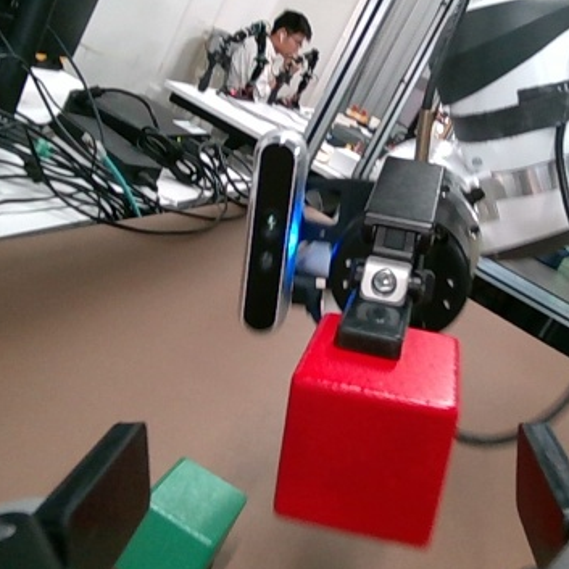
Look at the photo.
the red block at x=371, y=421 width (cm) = 6.5
